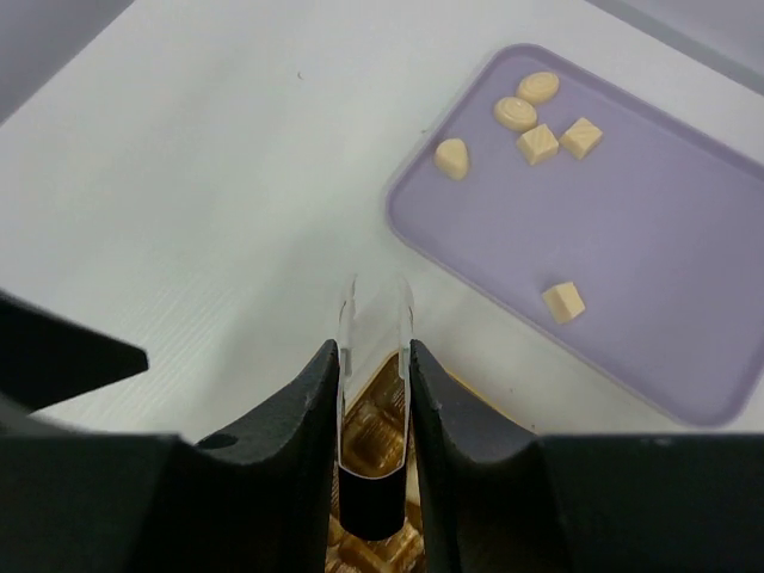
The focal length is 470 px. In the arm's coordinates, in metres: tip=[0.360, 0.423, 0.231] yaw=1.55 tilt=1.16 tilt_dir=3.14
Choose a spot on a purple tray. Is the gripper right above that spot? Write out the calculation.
Purple tray: pixel (669, 239)
Where the gripper would land: (387, 397)
Offset right in the picture ≈ 0.229 m
Offset up in the picture ≈ 0.123 m
Picture right, in the arm's axes = (cos(yaw), sin(yaw)) = (cos(1.55), sin(1.55)) = (0.021, 1.000)
Picture up, in the arm's axes = (-sin(yaw), cos(yaw)) = (-1.000, 0.021)
Move = offset right × picture right + offset up × picture up = 0.229 × (0.021, 1.000) + 0.123 × (-1.000, 0.021) = (-0.118, 0.232) m
New position = tip + move = (0.360, 0.423) + (-0.118, 0.232) = (0.242, 0.655) m
Distance to move = √((-0.118)² + 0.232²) = 0.260 m
Lined up (within 0.02 m)? 0.260 ≥ 0.02, so no
